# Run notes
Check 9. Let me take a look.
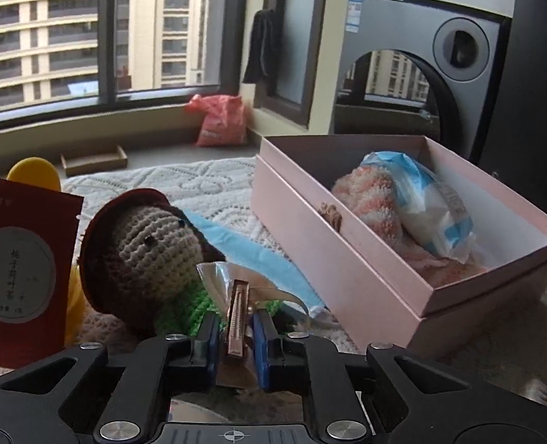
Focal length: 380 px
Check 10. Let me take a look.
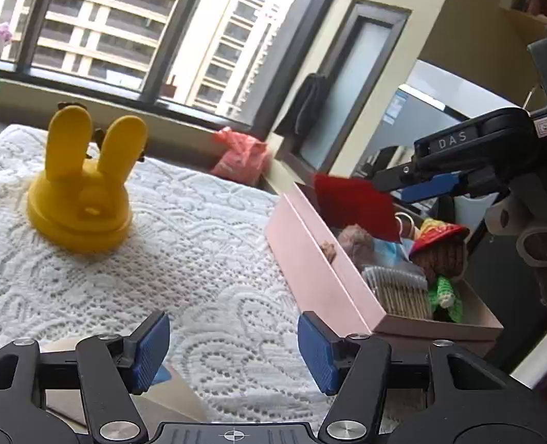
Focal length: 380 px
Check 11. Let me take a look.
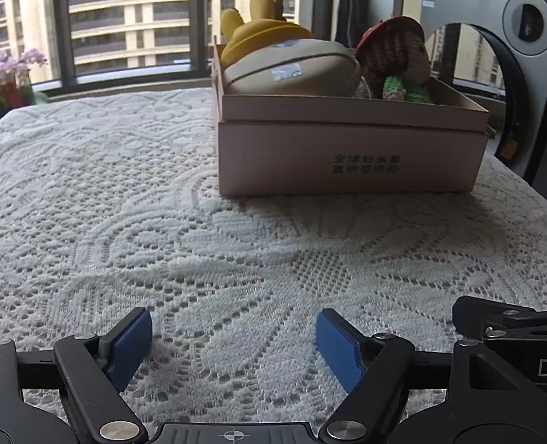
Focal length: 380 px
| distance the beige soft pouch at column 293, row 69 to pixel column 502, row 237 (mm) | 181 |
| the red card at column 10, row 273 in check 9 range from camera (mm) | 159 |
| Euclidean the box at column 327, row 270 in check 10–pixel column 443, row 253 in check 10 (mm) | 138 |
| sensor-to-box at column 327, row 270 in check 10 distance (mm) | 307 |
